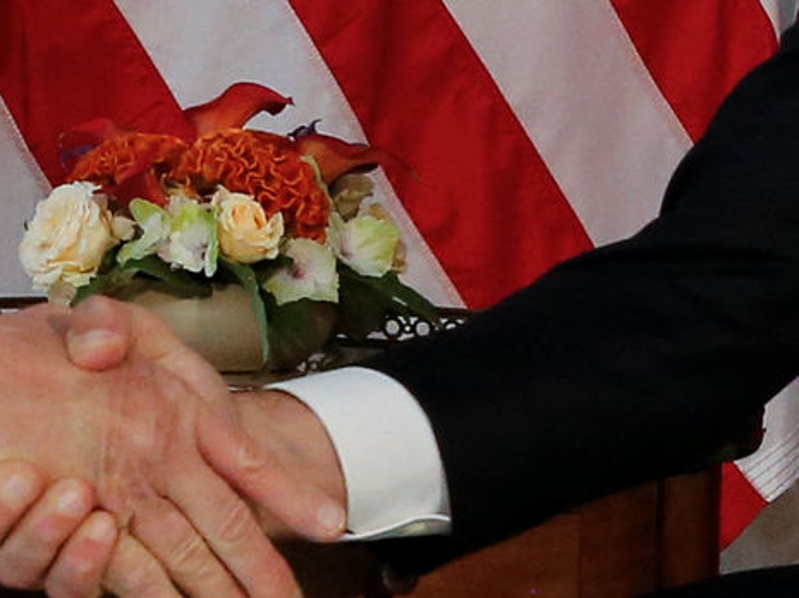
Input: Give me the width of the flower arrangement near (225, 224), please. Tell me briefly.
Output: 0.18m wide.
